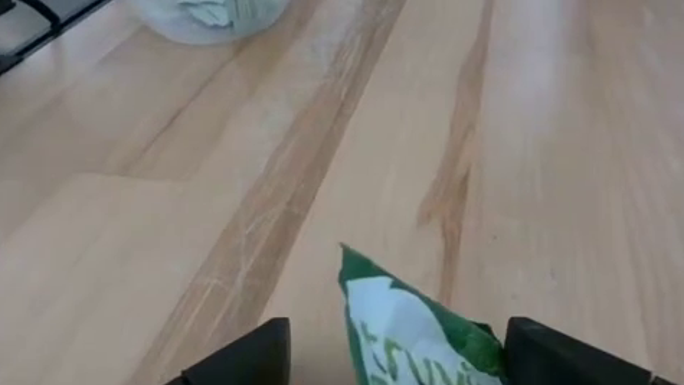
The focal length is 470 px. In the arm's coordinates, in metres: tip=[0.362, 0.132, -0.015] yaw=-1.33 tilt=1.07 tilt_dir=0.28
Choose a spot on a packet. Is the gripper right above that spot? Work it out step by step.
Packet: at (428, 362)
Spot straight below the gripper: (397, 342)
Gap right in the picture ≈ 0.005 m
Gap up in the picture ≈ -0.012 m
Picture right, in the arm's axes = (cos(yaw), sin(yaw)) = (cos(-1.33), sin(-1.33)) = (0.238, -0.971)
Picture up, in the arm's axes = (-sin(yaw), cos(yaw)) = (0.971, 0.238)
Move = gap right × picture right + gap up × picture up = 0.005 × (0.238, -0.971) + (-0.012) × (0.971, 0.238) = (-0.010, -0.008) m
New position = tip + move = (0.362, 0.132) + (-0.010, -0.008) = (0.352, 0.124) m
Length of the move = √((-0.010)² + (-0.008)²) = 0.013 m
Lined up (within 0.02 m)? 0.013 < 0.02, so yes
